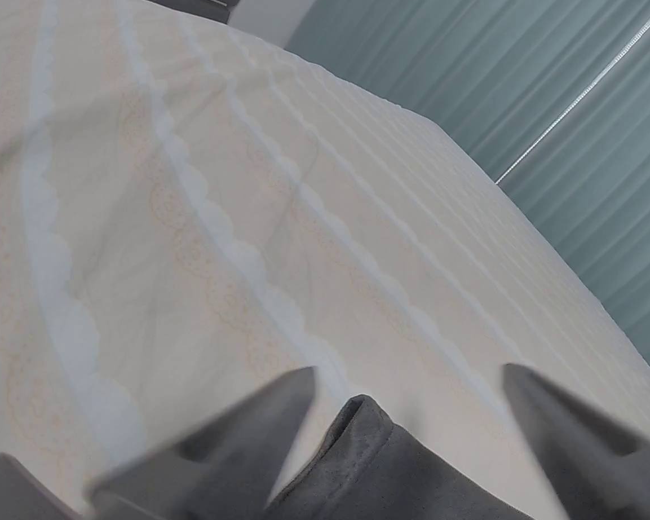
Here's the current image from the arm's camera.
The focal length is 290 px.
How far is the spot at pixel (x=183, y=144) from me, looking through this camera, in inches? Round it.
6 in

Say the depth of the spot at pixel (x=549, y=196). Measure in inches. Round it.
39 in

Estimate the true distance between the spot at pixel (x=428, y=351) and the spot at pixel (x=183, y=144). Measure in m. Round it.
0.19 m

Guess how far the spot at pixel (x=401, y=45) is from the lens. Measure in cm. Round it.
125 cm

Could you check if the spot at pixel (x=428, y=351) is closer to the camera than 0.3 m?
Yes

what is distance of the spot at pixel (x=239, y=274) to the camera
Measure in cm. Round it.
13 cm

